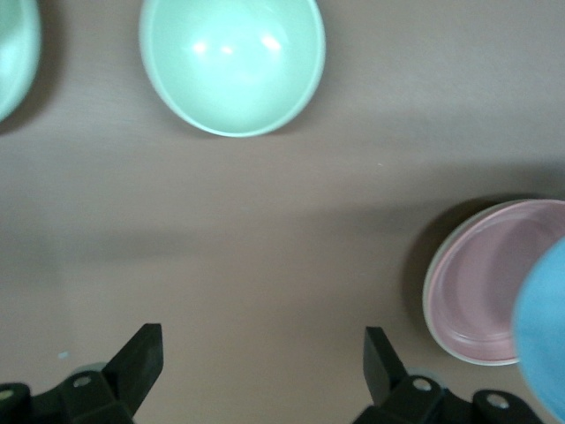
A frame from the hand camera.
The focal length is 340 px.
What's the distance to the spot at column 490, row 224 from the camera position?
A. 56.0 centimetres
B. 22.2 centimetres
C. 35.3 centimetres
C. 35.3 centimetres

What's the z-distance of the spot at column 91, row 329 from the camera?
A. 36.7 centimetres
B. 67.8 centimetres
A. 36.7 centimetres

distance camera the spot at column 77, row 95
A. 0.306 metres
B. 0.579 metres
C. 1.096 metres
A. 0.306 metres

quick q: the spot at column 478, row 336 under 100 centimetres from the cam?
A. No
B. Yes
B. Yes

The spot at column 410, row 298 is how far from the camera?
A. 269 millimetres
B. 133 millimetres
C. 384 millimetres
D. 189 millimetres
C. 384 millimetres

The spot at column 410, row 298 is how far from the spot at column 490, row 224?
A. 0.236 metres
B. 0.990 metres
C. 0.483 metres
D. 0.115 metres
D. 0.115 metres

